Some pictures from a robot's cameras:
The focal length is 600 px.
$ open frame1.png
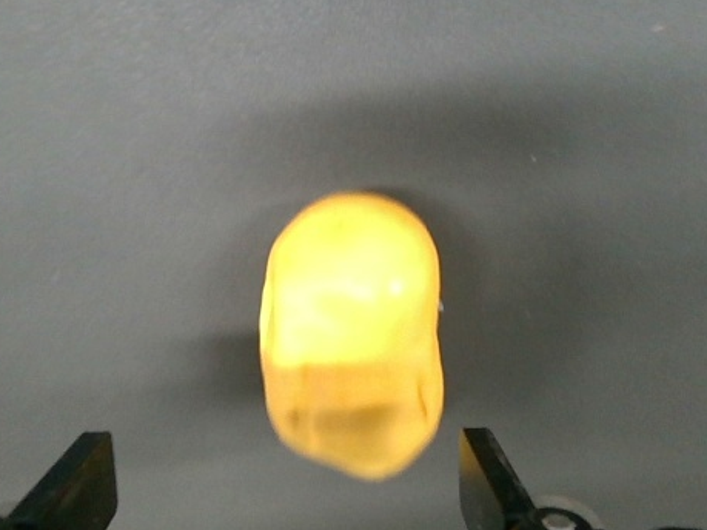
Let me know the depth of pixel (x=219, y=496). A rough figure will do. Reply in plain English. Roughly 24 cm.
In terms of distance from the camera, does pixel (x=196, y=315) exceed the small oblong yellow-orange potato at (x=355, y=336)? yes
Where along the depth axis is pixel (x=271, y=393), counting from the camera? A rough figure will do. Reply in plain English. It's roughly 18 cm from the lens.
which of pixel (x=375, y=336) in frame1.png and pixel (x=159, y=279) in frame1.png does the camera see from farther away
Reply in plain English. Pixel (x=159, y=279) in frame1.png is the more distant one.
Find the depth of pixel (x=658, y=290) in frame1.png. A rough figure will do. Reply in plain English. Roughly 21 cm.
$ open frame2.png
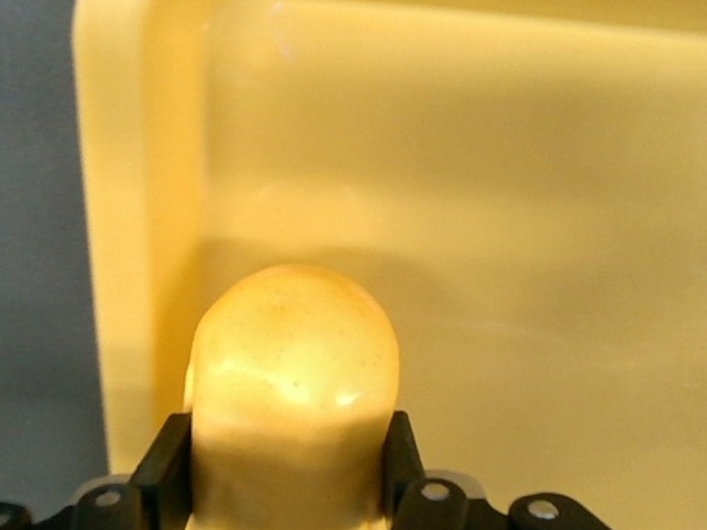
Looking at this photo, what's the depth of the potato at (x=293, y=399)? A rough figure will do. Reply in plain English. That's 14 cm.
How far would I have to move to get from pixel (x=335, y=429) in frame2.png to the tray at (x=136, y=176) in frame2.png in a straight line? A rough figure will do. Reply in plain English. I'd say 8 cm.
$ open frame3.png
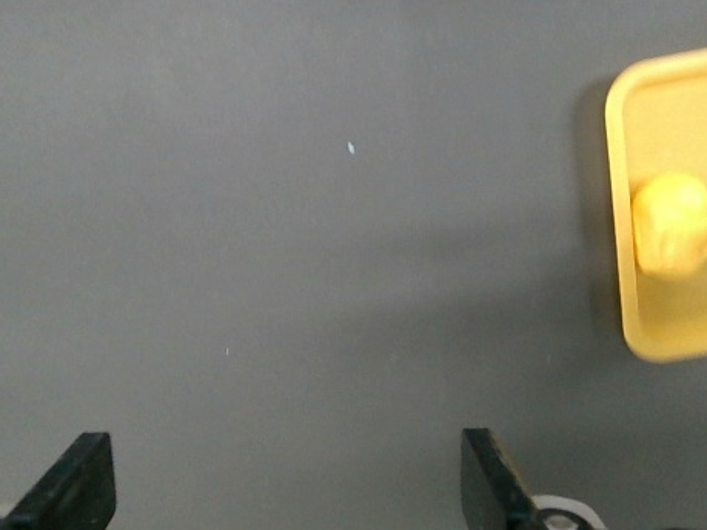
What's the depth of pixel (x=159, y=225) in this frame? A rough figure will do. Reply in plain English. 54 cm, roughly.
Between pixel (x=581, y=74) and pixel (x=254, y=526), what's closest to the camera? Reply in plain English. Pixel (x=581, y=74) is nearer the lens.
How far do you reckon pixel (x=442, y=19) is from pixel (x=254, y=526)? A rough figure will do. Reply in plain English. Close to 52 cm.
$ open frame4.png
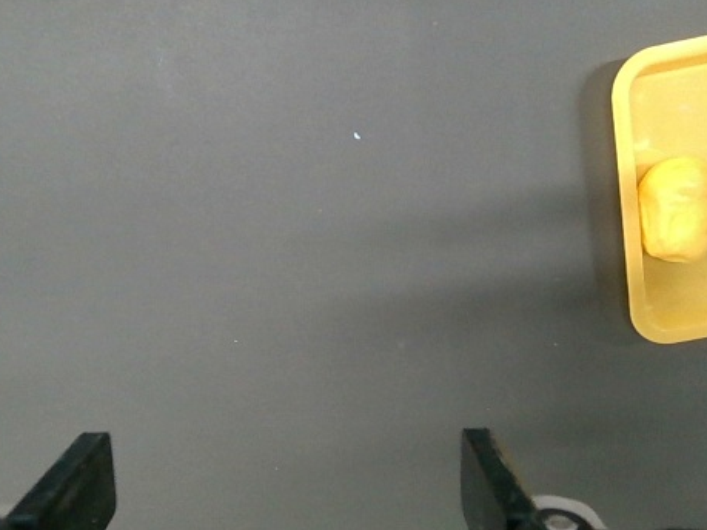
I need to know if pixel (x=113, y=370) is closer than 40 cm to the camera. no
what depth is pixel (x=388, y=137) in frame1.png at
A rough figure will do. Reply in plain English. The depth is 19 cm.
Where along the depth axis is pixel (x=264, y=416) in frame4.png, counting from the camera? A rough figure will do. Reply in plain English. The depth is 59 cm.
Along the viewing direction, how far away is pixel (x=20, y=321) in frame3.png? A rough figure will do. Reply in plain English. Roughly 56 cm.
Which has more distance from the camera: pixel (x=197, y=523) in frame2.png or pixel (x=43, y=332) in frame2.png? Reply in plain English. Pixel (x=43, y=332) in frame2.png is more distant.
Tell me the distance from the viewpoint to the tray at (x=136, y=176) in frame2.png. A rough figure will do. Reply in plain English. That's 14 cm.
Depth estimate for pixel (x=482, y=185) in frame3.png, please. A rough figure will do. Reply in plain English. Pixel (x=482, y=185) in frame3.png sits about 54 cm away.
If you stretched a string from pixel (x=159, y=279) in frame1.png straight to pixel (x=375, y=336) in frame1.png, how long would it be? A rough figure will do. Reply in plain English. Best guess: 8 cm.
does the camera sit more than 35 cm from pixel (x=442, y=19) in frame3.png yes
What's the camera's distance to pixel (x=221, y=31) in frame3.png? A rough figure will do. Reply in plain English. Pixel (x=221, y=31) in frame3.png sits about 50 cm away.
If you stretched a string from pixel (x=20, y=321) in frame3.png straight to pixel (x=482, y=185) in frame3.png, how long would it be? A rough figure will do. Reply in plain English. Just about 45 cm.
